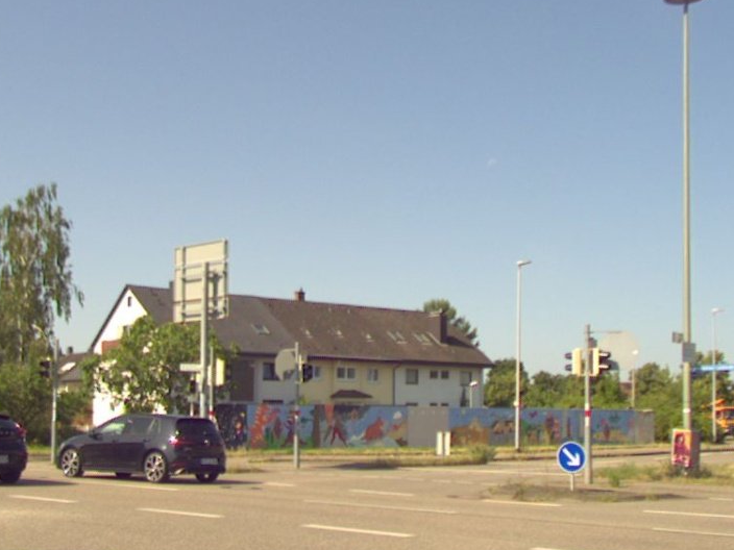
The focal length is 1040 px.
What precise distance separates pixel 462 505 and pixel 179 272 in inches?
534

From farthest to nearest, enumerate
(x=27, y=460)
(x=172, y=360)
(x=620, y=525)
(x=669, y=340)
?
(x=172, y=360) → (x=669, y=340) → (x=27, y=460) → (x=620, y=525)

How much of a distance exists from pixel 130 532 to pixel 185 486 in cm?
984

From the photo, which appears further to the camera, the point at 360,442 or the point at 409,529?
the point at 360,442

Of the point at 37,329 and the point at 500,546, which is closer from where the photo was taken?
the point at 500,546

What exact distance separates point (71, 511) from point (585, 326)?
1476cm

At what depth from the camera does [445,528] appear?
13.0m

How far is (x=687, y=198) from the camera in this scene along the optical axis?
27.7 meters

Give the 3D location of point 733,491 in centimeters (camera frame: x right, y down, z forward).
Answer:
(801, 469, 2385)

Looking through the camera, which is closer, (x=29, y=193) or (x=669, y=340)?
(x=669, y=340)

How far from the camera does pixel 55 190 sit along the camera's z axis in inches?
2018

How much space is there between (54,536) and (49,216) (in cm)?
4257

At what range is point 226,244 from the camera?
28085 mm

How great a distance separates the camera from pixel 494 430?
56.9 meters

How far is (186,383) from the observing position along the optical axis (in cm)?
4633

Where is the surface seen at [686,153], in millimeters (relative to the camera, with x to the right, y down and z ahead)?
(7905, -2893, 27849)

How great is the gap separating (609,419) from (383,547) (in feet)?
181

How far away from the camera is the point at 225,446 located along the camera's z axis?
2015cm

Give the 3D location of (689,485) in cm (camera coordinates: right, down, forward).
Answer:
(742, 482, 2498)

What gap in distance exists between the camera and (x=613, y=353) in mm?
24893

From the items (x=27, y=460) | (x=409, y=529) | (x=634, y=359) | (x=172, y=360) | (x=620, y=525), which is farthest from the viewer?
(x=172, y=360)

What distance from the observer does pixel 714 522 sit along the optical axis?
1573 cm

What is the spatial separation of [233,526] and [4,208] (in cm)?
4172
